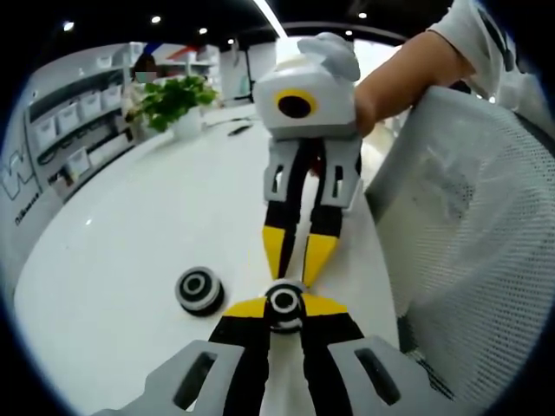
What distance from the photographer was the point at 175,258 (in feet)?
0.589

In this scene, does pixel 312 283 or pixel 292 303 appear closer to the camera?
pixel 292 303

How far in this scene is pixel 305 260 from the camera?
5.33 inches

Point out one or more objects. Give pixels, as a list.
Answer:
- mesh chair [468,251]

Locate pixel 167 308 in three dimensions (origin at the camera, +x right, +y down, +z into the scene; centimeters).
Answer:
(-10.6, 9.0, 13.1)

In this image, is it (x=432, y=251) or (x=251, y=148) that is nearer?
(x=432, y=251)

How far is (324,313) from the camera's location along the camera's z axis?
84 millimetres

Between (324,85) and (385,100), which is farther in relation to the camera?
(385,100)

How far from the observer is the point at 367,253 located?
0.169 m

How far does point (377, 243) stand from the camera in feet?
0.583

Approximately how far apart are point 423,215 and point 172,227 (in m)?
0.315

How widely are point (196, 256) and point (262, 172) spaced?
19.1 centimetres

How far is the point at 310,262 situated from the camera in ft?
0.438

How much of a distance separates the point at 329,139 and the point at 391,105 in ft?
0.438

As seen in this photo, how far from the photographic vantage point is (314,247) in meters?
0.134

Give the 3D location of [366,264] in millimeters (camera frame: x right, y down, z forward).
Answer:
(81, 50, 159)

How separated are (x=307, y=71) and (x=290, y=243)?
0.133 meters

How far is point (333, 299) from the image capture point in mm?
136
